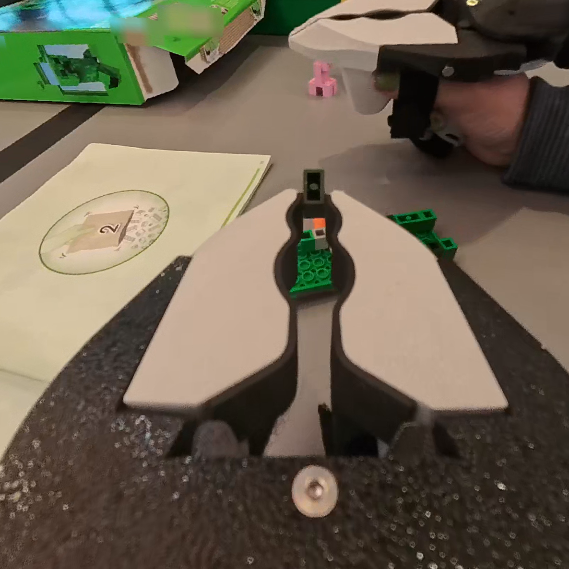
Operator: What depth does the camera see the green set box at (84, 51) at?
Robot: 36.5 centimeters.
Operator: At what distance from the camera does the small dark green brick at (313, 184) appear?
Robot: 13.7 centimeters.
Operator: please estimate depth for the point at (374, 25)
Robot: 18.7 centimeters.
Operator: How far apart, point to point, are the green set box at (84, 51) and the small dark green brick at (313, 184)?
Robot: 36.6 centimeters.
